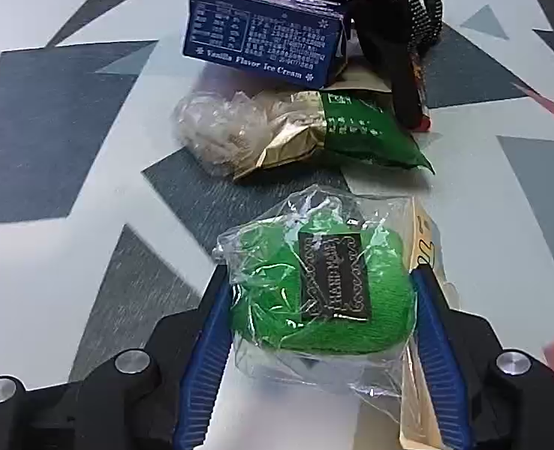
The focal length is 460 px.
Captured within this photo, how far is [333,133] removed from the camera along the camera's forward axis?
0.727ft

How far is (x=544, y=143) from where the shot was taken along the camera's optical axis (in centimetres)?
27.0

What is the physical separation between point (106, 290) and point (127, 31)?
0.194 m

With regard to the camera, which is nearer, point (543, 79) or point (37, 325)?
point (37, 325)

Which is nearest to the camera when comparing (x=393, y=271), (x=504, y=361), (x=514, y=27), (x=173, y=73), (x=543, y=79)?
(x=504, y=361)

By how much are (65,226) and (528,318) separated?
0.228m

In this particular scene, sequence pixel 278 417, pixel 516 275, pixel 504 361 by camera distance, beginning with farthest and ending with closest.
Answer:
pixel 516 275 → pixel 278 417 → pixel 504 361

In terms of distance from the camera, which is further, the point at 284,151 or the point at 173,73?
the point at 173,73

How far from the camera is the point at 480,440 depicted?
0.214 feet

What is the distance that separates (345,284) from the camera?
0.109 metres

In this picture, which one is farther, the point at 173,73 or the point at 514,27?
the point at 514,27

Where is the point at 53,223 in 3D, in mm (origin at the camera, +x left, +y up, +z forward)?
(109, -2, 208)

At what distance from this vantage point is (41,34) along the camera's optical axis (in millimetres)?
286

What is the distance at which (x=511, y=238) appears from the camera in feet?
0.743

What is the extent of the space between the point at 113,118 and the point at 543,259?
0.825 feet

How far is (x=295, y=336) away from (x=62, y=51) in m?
0.269

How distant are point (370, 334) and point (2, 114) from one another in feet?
0.817

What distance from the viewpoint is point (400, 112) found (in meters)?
0.234

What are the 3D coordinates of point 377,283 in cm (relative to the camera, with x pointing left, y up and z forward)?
(-2.4, -1.5, 11.1)

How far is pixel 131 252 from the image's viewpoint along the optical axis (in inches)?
8.07

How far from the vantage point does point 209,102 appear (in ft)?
0.730

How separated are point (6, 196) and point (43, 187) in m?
0.022

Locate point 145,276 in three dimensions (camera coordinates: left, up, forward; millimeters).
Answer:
(58, -24, 200)
